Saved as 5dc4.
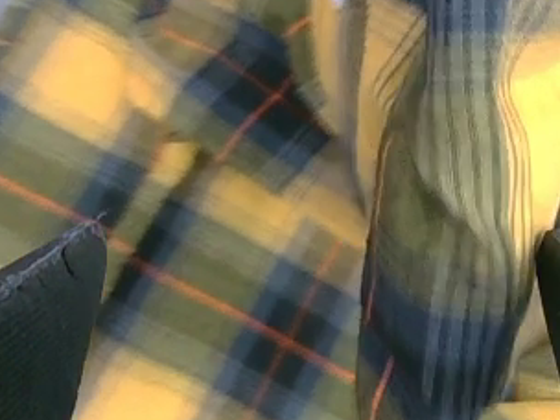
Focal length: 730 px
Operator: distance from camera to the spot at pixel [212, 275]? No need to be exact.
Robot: 383 mm.
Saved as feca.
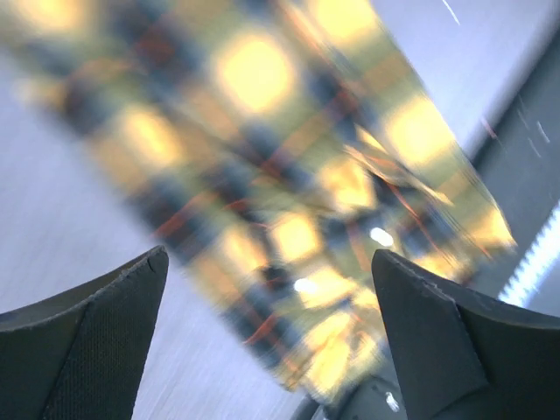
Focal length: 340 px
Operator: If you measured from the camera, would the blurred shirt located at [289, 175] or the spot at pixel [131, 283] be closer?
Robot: The spot at pixel [131, 283].
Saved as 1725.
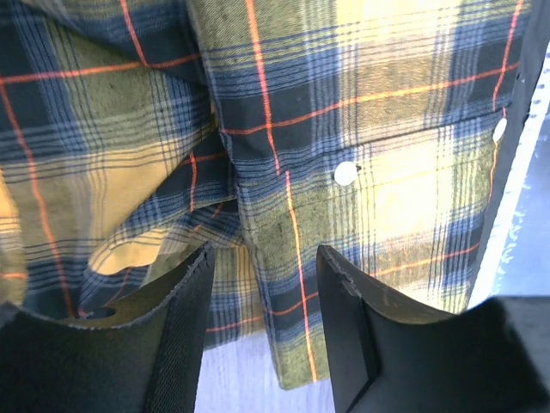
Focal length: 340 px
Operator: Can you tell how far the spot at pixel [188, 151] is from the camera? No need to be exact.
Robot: 175 mm.
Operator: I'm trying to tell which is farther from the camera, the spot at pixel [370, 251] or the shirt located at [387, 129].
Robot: The spot at pixel [370, 251].
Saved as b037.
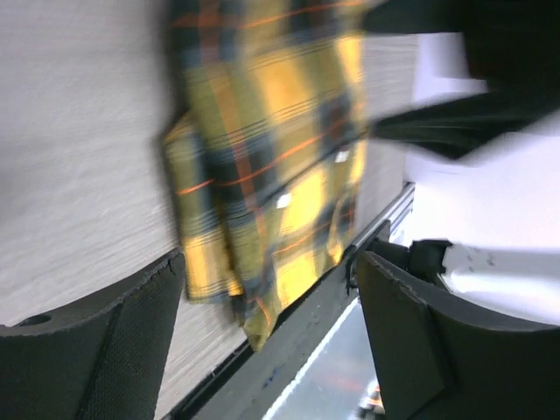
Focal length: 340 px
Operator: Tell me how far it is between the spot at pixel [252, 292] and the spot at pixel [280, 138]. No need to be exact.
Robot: 129 mm.
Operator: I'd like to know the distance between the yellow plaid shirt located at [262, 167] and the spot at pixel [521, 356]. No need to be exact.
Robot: 214 mm.
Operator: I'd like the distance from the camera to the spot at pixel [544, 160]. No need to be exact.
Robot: 703 mm.
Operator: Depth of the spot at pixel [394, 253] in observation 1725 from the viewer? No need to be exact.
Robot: 209 mm.
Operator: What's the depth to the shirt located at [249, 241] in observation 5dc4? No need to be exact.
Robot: 386 mm.
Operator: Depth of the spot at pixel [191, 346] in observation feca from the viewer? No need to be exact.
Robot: 350 mm.
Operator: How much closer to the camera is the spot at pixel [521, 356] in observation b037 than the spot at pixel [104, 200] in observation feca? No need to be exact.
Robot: 269 mm.
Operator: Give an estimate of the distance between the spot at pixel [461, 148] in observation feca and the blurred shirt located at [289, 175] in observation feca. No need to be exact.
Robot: 186 mm.
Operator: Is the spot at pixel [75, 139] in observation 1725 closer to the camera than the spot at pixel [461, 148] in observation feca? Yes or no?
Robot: Yes.
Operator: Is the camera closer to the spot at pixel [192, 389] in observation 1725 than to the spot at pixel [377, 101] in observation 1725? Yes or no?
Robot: Yes.
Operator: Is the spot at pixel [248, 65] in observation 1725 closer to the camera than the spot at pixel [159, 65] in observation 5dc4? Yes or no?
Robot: Yes.
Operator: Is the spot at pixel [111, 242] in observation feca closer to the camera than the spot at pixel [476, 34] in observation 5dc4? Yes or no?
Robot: No.
